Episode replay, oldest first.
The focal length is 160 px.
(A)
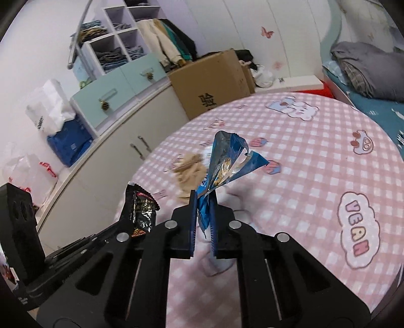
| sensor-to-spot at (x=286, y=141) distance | 24 centimeters |
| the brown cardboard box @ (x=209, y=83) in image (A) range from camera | 95 centimeters |
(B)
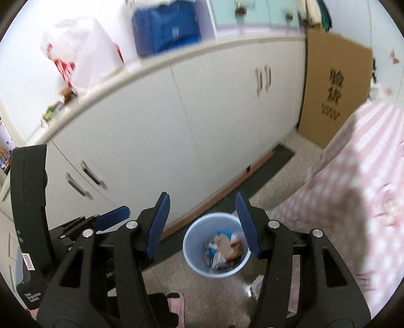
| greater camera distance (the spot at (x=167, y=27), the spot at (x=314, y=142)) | the spot at (x=314, y=142) |
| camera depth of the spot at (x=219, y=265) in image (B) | 59 centimeters |
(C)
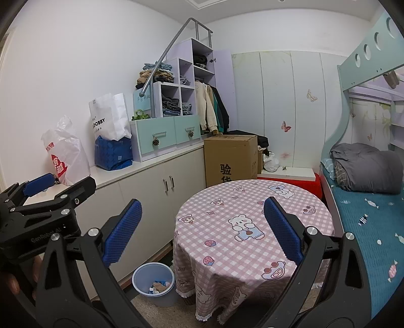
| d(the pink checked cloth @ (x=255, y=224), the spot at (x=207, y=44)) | 226 centimeters |
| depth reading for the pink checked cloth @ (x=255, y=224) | 44 centimeters |
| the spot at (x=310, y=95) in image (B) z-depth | 84 centimeters |
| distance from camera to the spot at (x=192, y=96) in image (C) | 156 centimeters |
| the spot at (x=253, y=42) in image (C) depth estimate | 157 centimeters |
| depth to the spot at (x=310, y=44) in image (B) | 59 centimeters |
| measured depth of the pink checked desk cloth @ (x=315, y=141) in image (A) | 21 centimeters |
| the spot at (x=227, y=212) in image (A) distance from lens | 9 centimeters |
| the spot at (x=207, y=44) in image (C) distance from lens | 181 centimeters |
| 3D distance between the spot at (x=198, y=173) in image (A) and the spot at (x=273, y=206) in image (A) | 12 centimeters |
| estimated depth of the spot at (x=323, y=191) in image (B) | 16 centimeters |
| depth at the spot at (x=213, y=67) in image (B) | 44 centimeters |
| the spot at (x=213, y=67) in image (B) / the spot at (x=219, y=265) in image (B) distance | 81 centimeters |
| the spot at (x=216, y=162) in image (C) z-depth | 146 centimeters |
